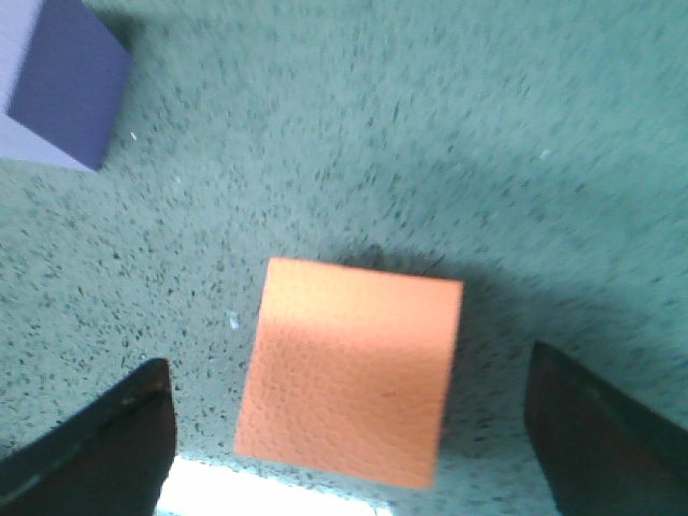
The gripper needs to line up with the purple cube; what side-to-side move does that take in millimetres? From here, 111 millimetres left.
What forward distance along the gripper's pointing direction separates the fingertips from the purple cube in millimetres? 119 millimetres more.
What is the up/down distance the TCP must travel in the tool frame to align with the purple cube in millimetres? You need 64 millimetres up.
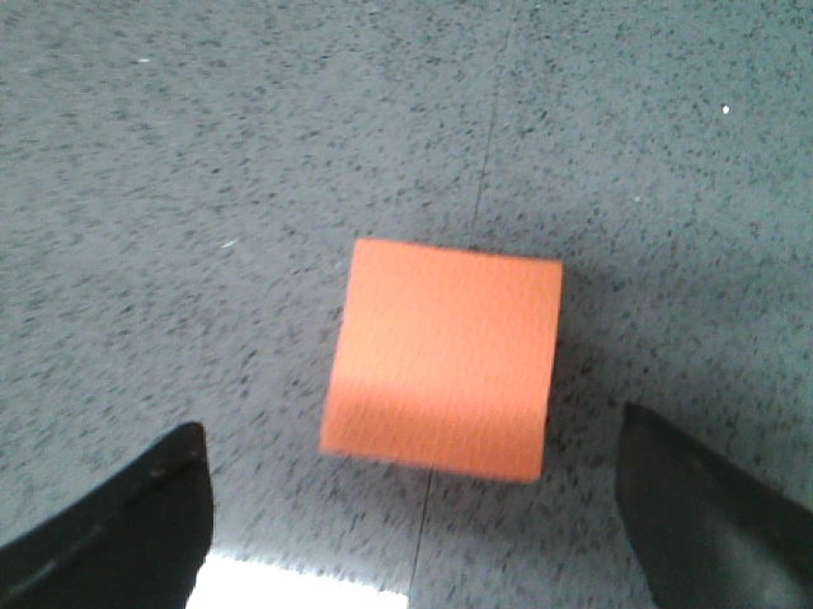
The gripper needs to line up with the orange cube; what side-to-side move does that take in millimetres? From here, 8 millimetres right.
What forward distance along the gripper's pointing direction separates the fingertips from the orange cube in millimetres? 57 millimetres more.
